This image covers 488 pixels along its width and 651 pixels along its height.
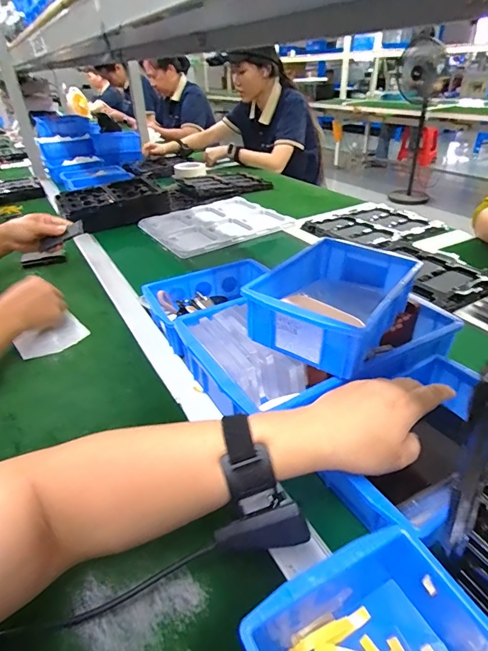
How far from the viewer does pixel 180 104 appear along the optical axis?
247.5 cm

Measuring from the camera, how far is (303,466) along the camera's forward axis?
289mm

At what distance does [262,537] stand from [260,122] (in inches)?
70.09

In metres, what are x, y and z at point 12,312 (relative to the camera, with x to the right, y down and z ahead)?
(-0.337, -0.019, 0.573)

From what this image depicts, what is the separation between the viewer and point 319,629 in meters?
0.274

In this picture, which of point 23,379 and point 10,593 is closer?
point 10,593

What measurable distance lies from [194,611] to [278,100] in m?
1.804

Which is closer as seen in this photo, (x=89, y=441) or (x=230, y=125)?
(x=89, y=441)

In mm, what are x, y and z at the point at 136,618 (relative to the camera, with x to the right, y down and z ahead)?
(-80, 219, 294)

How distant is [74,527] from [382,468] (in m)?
0.223

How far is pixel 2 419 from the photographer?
491 mm

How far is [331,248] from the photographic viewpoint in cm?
52.1

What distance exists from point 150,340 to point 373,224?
59.6 centimetres

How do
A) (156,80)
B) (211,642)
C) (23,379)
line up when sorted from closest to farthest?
(211,642) → (23,379) → (156,80)

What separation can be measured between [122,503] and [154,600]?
9.6 centimetres

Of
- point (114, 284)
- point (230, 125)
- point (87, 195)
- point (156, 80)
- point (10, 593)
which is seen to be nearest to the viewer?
point (10, 593)

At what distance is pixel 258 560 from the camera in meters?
0.313

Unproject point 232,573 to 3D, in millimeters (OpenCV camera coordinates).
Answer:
(-9, 197, 312)

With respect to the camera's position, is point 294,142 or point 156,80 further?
point 156,80

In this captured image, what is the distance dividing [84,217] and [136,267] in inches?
7.49

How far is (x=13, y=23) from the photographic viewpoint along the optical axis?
150.3cm

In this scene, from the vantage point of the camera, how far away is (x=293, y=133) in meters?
1.653

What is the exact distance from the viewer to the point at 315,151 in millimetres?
1769
